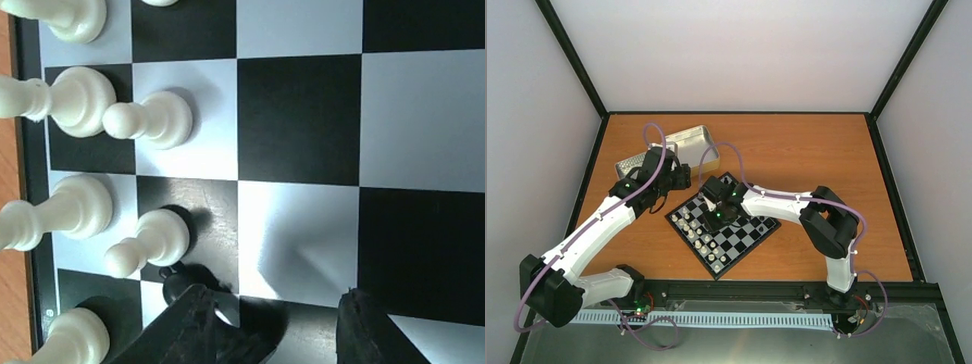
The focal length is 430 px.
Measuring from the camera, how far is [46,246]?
0.142 meters

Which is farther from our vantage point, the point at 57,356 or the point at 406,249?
the point at 57,356

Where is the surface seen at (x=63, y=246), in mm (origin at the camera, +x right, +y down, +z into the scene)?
(-56, 20, 139)

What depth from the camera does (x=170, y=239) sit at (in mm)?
115

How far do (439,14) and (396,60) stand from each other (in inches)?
0.52

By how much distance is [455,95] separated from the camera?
0.296 feet

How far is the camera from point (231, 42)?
0.108 meters

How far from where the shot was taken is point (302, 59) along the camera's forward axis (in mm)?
102

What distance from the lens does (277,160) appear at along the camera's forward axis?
108 mm

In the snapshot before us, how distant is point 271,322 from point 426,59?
3.04 inches

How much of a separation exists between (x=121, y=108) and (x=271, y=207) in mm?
44

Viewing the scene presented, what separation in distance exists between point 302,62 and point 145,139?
45 mm

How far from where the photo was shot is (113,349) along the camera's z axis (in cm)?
13.8

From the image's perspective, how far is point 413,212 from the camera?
98 millimetres

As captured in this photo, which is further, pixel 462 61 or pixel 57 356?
pixel 57 356

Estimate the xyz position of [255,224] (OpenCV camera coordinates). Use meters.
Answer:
(0.003, 0.011, 0.113)

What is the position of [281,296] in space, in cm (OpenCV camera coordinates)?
(1.0, 3.0, 11.4)

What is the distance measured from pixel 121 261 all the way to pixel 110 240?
1.24 inches

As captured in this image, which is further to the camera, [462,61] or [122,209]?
[122,209]

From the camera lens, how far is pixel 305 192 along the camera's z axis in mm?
107

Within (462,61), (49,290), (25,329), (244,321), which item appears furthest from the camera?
(25,329)

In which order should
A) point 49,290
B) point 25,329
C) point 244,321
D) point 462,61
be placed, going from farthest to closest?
point 25,329 → point 49,290 → point 244,321 → point 462,61

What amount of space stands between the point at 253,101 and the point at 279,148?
1.4 cm
